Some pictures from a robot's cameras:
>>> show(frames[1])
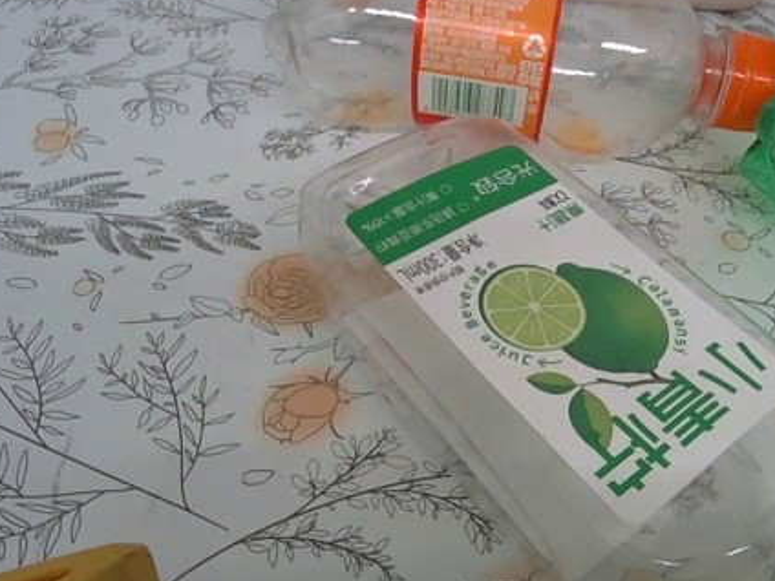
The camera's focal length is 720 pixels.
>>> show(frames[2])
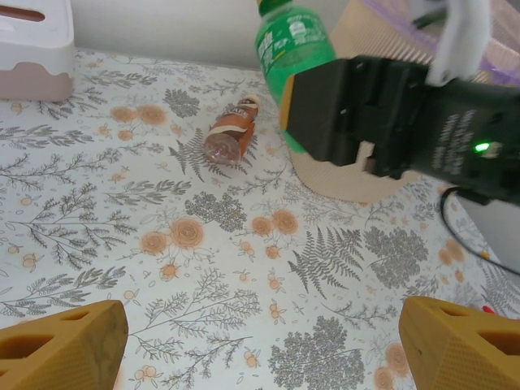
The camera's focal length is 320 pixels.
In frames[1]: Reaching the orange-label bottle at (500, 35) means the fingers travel zero centimetres to the left, five centimetres up and fifteen centimetres forward.
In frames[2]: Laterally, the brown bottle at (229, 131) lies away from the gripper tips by four centimetres to the left.
